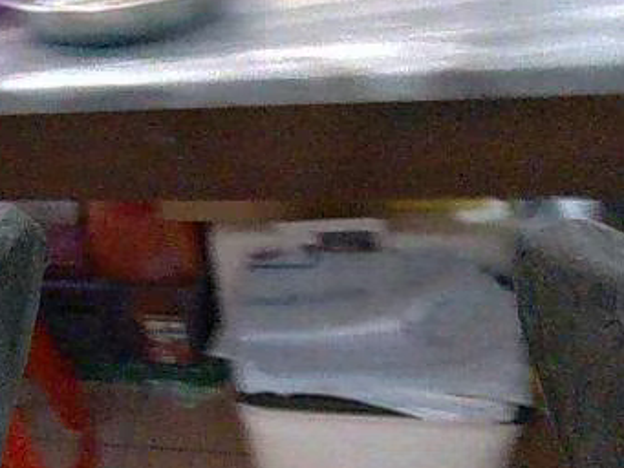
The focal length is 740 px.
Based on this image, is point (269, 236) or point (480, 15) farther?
point (269, 236)

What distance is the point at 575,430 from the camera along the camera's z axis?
94 millimetres

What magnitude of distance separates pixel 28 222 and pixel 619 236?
73mm

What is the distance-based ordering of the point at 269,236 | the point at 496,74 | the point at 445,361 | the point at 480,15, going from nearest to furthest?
the point at 496,74 < the point at 480,15 < the point at 445,361 < the point at 269,236

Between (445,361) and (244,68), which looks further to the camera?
(445,361)

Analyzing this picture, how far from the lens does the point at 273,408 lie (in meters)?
0.857

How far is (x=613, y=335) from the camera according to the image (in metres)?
0.084

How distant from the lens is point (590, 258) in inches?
3.58

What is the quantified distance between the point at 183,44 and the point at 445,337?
564 millimetres

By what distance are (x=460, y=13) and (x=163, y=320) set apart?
798 millimetres

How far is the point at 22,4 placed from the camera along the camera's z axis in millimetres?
425

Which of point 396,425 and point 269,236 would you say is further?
point 269,236

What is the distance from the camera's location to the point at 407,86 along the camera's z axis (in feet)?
1.189

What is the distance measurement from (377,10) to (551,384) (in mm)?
359

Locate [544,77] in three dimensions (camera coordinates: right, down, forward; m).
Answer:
(0.104, -0.072, 0.357)

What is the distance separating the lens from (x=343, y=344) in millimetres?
863

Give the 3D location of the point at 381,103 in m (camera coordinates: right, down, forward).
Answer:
(0.034, -0.066, 0.384)

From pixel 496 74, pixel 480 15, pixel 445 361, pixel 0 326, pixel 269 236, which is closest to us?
pixel 0 326

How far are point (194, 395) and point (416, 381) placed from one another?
447 mm

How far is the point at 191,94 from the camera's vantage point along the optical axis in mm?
371

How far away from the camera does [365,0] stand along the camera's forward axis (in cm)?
44.5

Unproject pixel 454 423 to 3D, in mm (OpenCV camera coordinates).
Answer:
(151, 204, 846)

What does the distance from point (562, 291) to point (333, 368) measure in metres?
0.767
